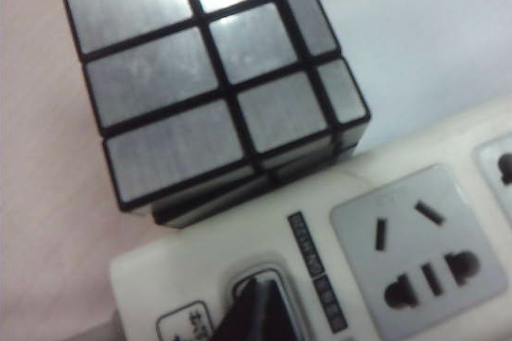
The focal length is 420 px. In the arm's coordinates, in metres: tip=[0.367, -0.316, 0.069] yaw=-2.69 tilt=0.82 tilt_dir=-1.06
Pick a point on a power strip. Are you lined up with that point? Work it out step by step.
Power strip: at (462, 245)
Spot straight below the gripper: (267, 287)
Offset right in the picture ≈ 0.048 m
Offset up in the picture ≈ 0.011 m
Picture right, in the arm's axes = (cos(yaw), sin(yaw)) = (cos(-2.69), sin(-2.69)) = (-0.900, -0.436)
Picture up, in the arm's axes = (-sin(yaw), cos(yaw)) = (0.436, -0.900)
Move = offset right · picture right + offset up · picture up = 0.048 · (-0.900, -0.436) + 0.011 · (0.436, -0.900) = (-0.038, -0.031) m
New position = tip + move = (0.367, -0.316) + (-0.038, -0.031) = (0.329, -0.347) m
Distance to move = √((-0.038)² + (-0.031)²) = 0.049 m
Lined up (within 0.02 m)? 0.049 ≥ 0.02, so no
